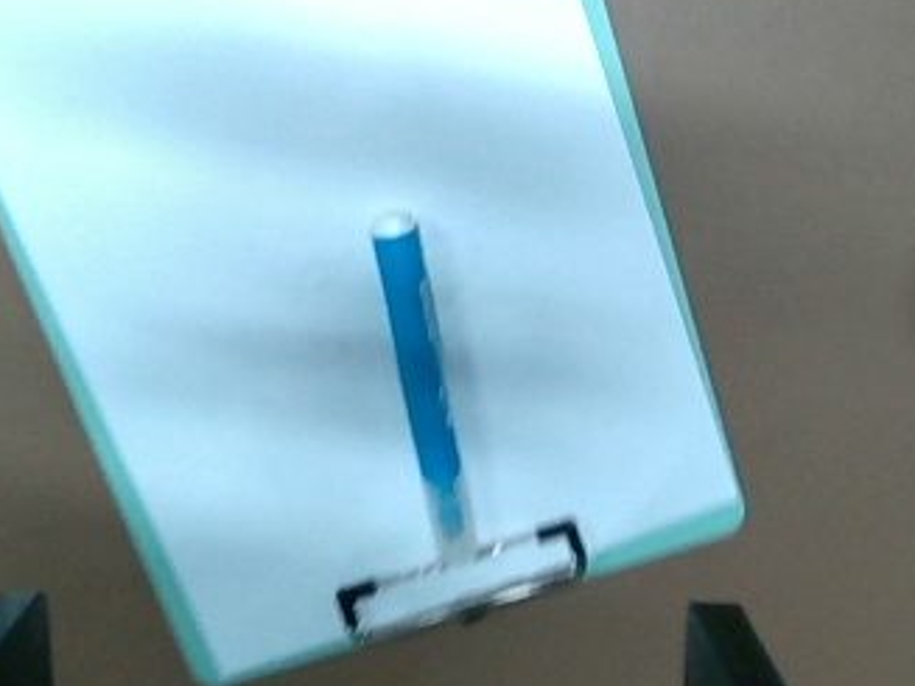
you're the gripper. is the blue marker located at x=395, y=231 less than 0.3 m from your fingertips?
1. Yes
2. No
1
